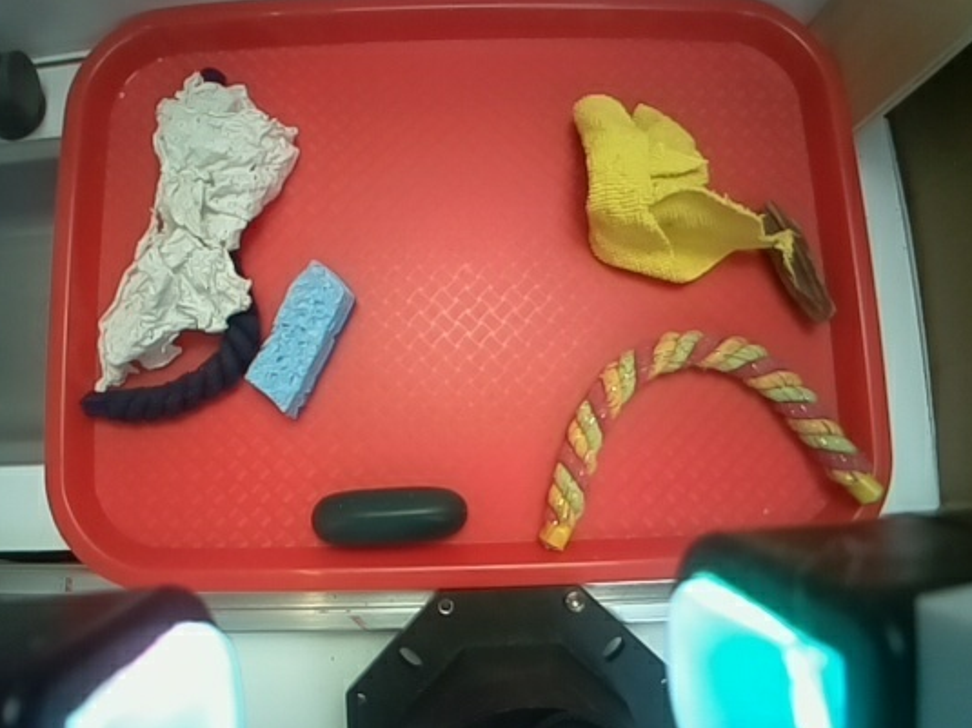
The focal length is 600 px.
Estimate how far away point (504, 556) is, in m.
0.283
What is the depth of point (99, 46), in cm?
30.1
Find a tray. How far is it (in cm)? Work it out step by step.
Pixel: (435, 189)
Endpoints: (54, 298), (871, 282)
Apparent size = sqrt((871 - 54)**2 + (298 - 282)**2) = 817 px
True size ~ 40.8 cm
Depth = focal length * true size / apparent size = 600 * 40.8 / 817 = 30.0 cm
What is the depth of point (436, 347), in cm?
30.0
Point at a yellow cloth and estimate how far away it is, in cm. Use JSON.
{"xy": [660, 226], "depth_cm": 27.9}
